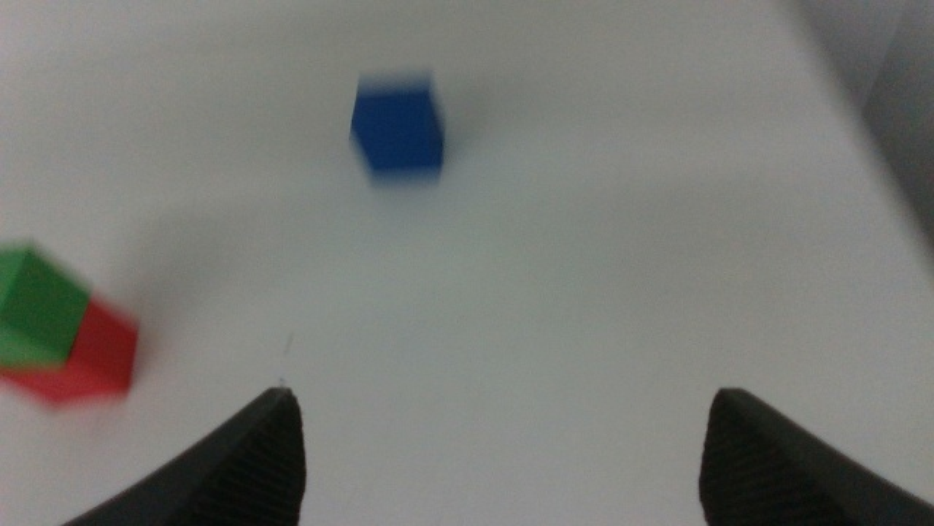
Q: Which way should I push the blue cube at pixel (397, 130) to get it farther from the green cube at pixel (44, 298): right or left, from the camera's view?
A: right
Q: Does nudging the blue cube at pixel (397, 130) on its left side, as the camera sees it, move it farther or closer, relative to the green cube at pixel (44, 298)?
A: farther
